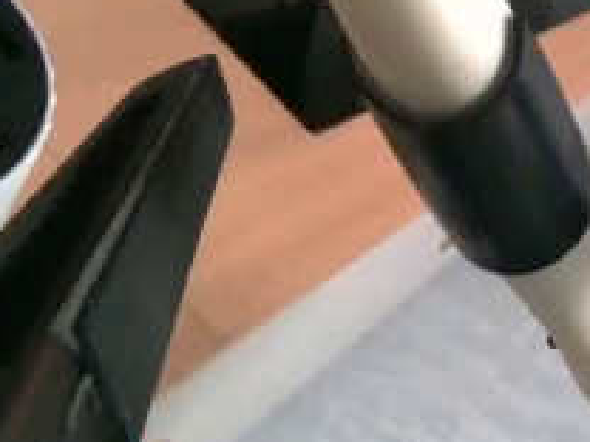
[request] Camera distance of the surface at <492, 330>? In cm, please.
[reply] Looks like 189.6cm.
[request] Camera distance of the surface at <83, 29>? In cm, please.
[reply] Looks like 62.9cm.
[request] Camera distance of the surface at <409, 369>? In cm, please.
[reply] Looks like 172.3cm.
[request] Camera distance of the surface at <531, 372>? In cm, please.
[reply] Looks like 188.9cm.
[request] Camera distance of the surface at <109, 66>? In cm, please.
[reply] Looks like 61.7cm.
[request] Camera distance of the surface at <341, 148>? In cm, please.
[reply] Looks like 69.4cm.
